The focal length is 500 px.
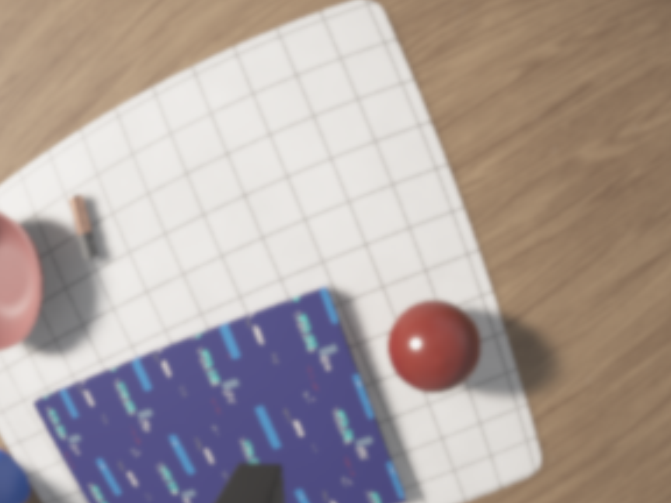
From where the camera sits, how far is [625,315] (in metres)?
0.31

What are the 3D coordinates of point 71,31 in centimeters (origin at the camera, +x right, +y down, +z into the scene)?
(-18.5, -16.3, 30.3)

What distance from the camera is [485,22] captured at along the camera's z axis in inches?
11.68

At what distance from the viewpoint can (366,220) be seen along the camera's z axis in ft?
1.02

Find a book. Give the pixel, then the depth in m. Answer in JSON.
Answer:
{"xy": [217, 415], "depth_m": 0.315}

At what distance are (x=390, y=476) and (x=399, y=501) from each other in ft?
0.08

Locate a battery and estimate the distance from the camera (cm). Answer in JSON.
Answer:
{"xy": [82, 227], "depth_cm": 30.6}

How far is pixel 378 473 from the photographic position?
317mm

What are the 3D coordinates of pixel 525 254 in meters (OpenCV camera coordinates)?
(0.123, 0.000, 0.312)

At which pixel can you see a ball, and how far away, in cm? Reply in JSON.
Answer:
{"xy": [434, 345], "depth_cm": 26.2}

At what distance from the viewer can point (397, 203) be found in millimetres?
310

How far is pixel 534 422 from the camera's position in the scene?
324 millimetres

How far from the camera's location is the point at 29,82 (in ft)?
1.01

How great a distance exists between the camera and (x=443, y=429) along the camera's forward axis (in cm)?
32.5
